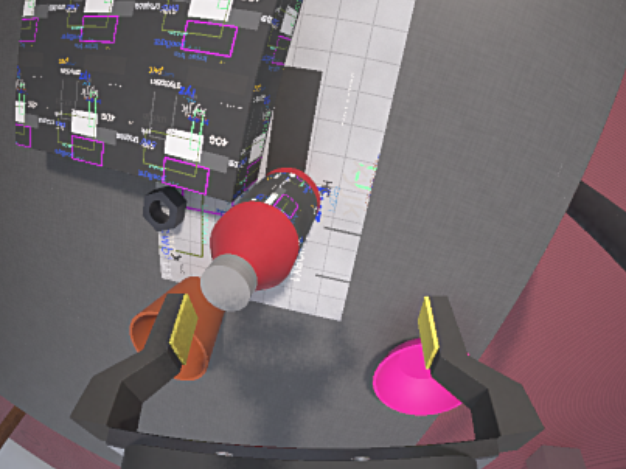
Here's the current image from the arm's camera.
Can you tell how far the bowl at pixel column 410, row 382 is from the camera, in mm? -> Maybe 386 mm.
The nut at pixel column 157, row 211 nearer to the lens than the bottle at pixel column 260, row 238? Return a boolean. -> False
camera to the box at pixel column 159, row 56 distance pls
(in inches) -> Maybe 9.1 in.
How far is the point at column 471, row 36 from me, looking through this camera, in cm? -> Estimated at 24.2 cm.
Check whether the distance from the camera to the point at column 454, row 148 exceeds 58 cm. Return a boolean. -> False
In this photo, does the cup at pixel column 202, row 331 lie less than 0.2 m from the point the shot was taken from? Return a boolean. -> False
